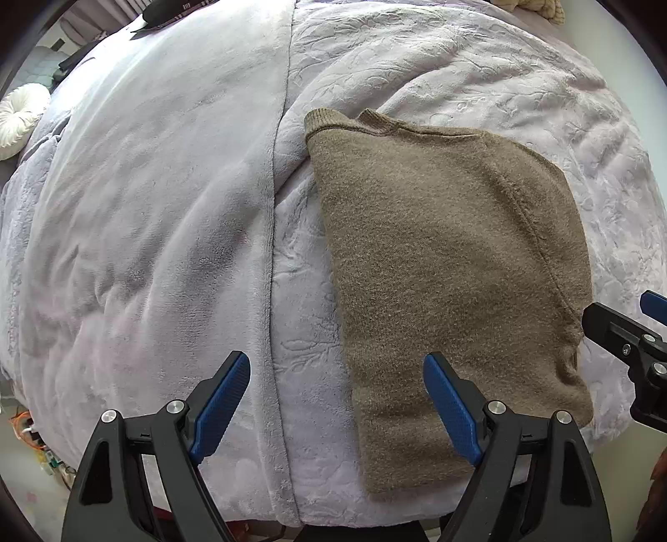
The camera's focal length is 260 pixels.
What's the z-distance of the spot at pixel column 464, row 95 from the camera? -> I'd estimate 7.8 inches.
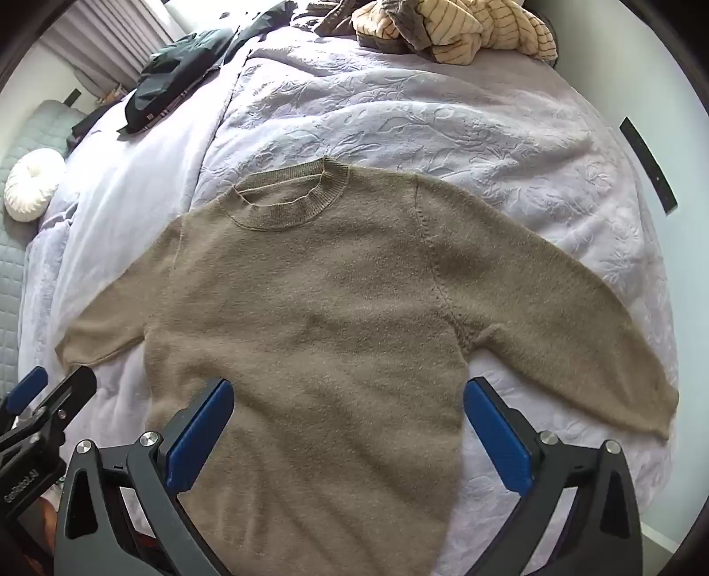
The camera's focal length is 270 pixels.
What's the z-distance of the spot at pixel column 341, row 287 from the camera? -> I'd estimate 11.2 inches.
